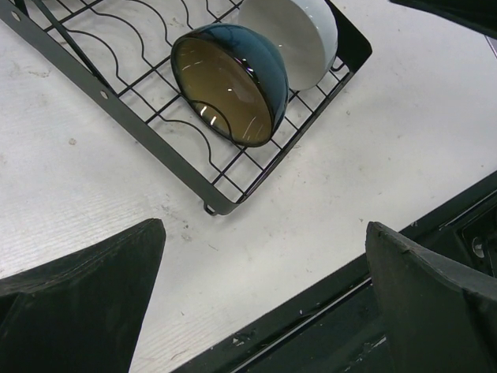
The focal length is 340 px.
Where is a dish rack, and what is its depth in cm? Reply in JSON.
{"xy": [104, 35], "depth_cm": 37.0}
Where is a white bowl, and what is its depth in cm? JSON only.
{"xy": [293, 18], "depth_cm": 33.8}
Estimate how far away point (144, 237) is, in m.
0.127
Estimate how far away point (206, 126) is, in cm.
38.8
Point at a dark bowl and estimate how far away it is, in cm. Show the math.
Position in the image: (227, 65)
Opposite edges: (177, 39), (283, 115)
Apparent span = sqrt((283 - 177)**2 + (115 - 39)**2) = 130 px
Physical span ~ 11.2 cm
Distance from the camera = focal length * physical span / apparent span = 340 * 11.2 / 130 = 29.3 cm
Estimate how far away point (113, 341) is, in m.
0.103
